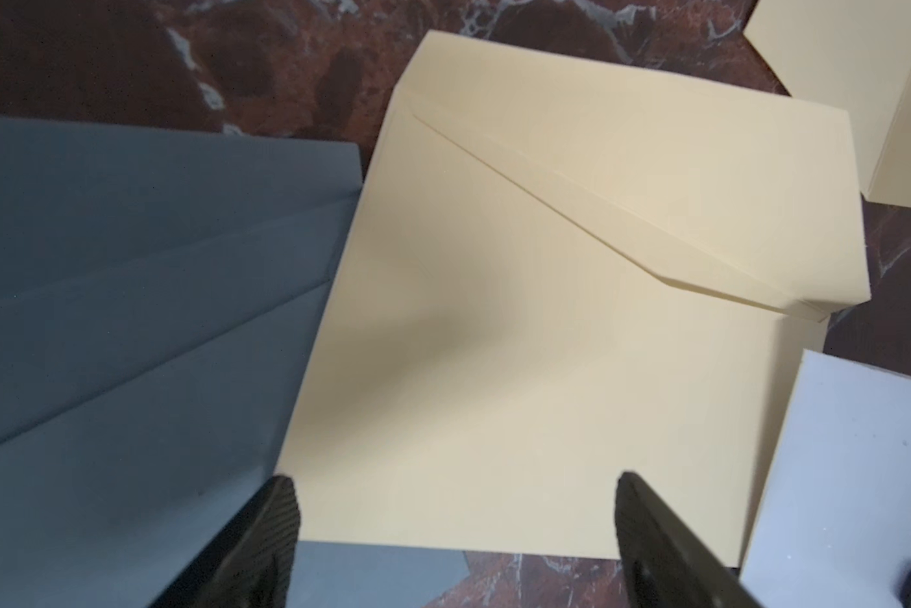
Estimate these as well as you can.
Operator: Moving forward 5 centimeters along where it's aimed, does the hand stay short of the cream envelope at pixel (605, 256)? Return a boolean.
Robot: True
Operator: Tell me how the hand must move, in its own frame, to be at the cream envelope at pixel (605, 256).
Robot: The gripper should go 1.9 inches to the right, 0.8 inches up and 2.6 inches forward.
